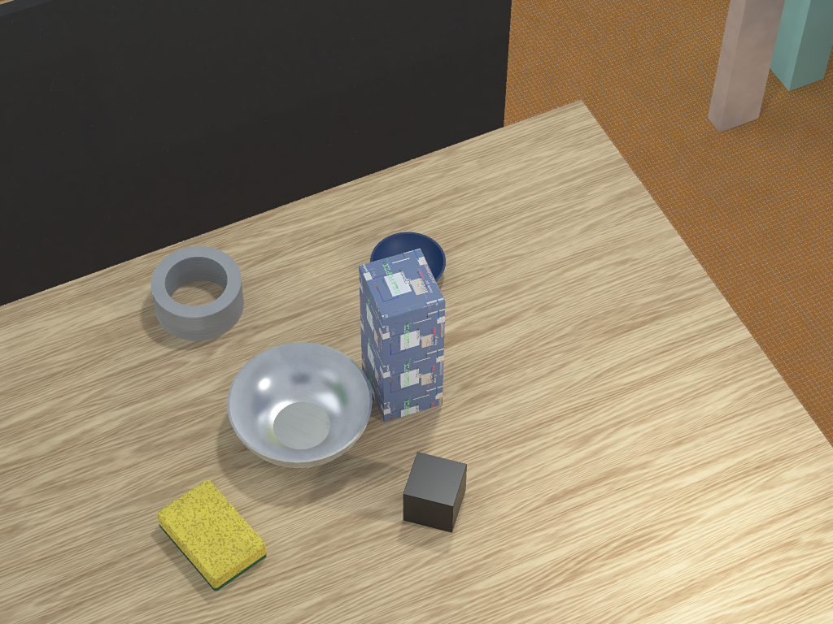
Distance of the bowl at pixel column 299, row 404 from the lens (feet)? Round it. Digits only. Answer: 7
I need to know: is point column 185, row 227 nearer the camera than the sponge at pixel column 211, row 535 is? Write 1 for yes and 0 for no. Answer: 0
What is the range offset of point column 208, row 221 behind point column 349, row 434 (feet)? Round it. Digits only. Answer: 2
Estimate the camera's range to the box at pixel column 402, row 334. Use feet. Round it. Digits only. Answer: 7
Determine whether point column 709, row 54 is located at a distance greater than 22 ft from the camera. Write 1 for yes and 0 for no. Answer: 0
